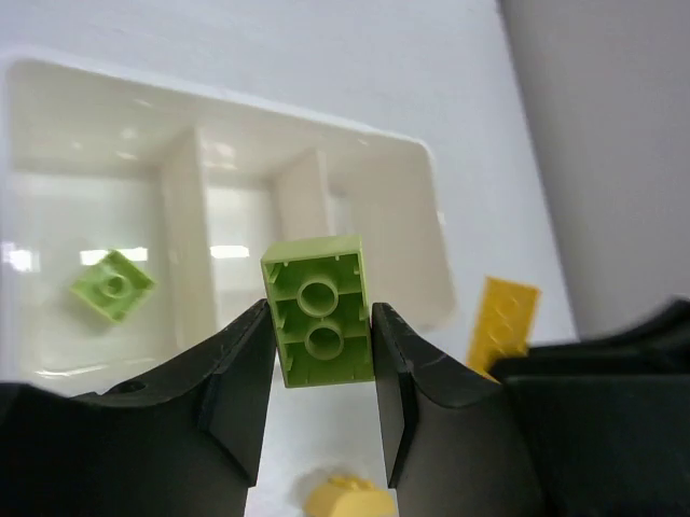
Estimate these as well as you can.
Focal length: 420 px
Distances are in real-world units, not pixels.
how far between the spot at pixel [179, 227] and the spot at pixel [77, 248]
Answer:
58 millimetres
What's the camera depth reading for the spot at pixel [249, 366]?
Answer:
99 millimetres
In this image, which is closer: the spot at pixel [77, 248] or the spot at pixel [302, 289]?
Answer:
the spot at pixel [302, 289]
